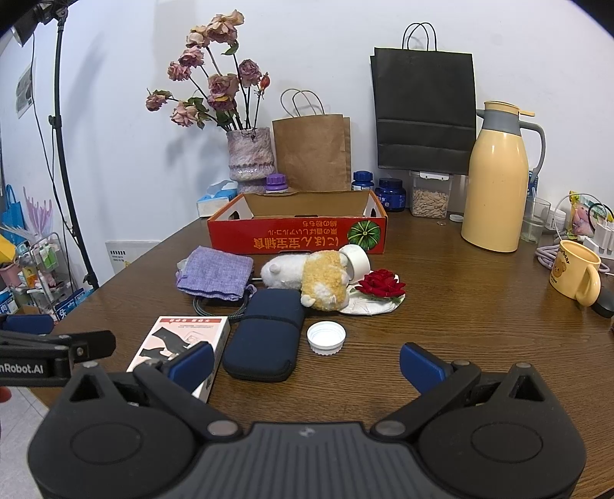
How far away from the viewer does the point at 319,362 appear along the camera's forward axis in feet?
0.931

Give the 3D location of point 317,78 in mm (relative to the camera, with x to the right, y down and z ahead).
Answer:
(26, -560, 663)

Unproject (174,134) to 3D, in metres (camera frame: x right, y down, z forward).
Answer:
(-0.469, -0.499, 0.835)

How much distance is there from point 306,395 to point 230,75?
2.254ft

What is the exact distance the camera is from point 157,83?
0.741m

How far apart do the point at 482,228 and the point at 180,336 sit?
56.1 centimetres

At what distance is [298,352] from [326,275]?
9.3 centimetres

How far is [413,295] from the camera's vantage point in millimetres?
382

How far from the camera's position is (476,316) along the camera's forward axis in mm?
329

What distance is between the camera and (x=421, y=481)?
0.038 meters

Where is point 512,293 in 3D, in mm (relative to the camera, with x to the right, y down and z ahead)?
(323, 26, 367)

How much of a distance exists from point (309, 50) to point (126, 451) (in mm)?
892

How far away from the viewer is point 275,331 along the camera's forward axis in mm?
293

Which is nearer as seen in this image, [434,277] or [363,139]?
[434,277]

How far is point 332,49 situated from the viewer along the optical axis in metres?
0.608

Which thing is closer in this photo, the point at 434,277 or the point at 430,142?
the point at 434,277

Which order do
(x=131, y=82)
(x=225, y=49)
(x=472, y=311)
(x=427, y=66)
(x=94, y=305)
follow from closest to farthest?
1. (x=472, y=311)
2. (x=94, y=305)
3. (x=427, y=66)
4. (x=225, y=49)
5. (x=131, y=82)

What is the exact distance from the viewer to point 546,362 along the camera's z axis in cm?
23.7

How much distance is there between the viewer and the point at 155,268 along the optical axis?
50.2cm

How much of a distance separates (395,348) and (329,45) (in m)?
0.789

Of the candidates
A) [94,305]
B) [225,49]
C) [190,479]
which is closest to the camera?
[190,479]

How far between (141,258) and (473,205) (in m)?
0.718

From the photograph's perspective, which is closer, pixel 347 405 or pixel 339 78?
pixel 347 405
